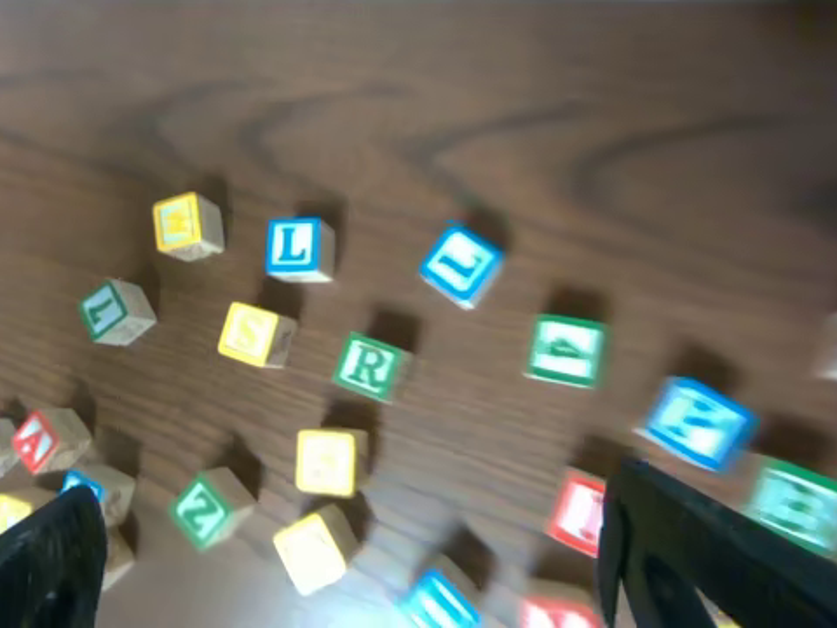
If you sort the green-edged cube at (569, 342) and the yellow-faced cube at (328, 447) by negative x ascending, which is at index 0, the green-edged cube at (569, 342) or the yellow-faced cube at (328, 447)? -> the green-edged cube
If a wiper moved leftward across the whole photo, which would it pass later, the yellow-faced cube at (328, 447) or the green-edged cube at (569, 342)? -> the yellow-faced cube
